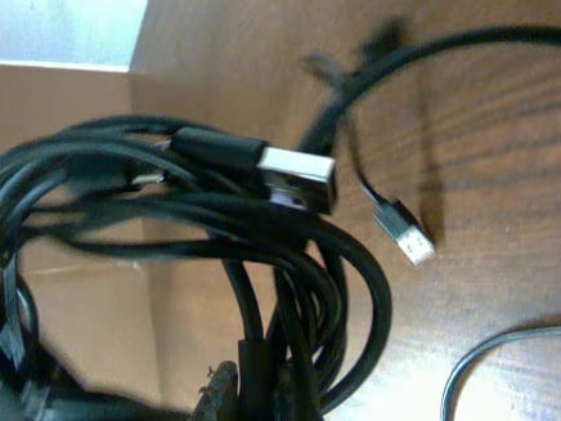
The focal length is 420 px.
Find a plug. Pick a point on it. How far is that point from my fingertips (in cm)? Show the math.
Where the fingertips would meet: at (264, 384), depth ≈ 9.5 cm
Plug: at (399, 223), depth ≈ 19.7 cm
Ahead = object depth - fingertip depth = 19.7 - 9.5 = 10.2 cm
Right of the fingertips ≈ 6.4 cm
Down from the fingertips ≈ -3.8 cm
Straight-line distance = sqrt(ahead^2 + right^2 + down^2) = sqrt(10.2^2 + 6.4^2 + (-3.8)^2) = 12.6 cm
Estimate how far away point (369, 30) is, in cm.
21.3
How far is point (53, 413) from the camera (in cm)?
11.1
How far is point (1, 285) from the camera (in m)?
0.108
